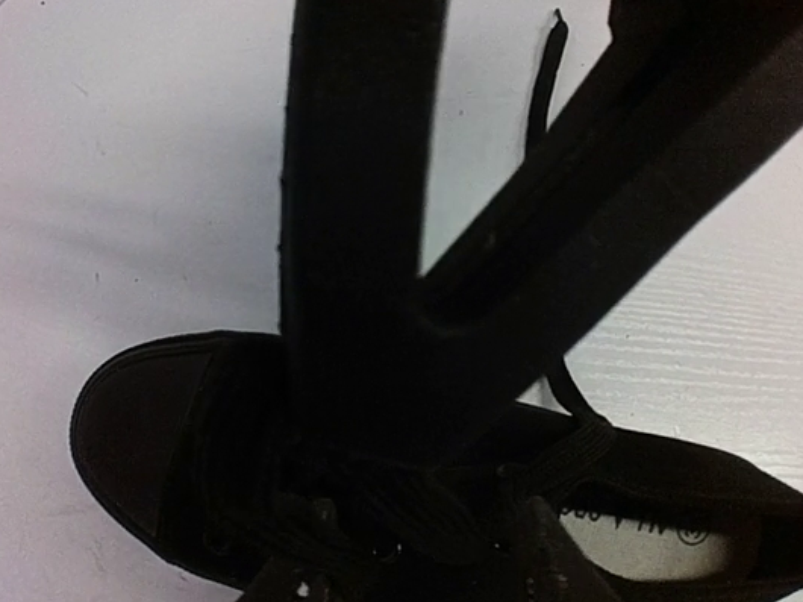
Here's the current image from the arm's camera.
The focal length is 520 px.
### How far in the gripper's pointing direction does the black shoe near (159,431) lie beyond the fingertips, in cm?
Still 3.7 cm.

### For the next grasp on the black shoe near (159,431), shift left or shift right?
Left.

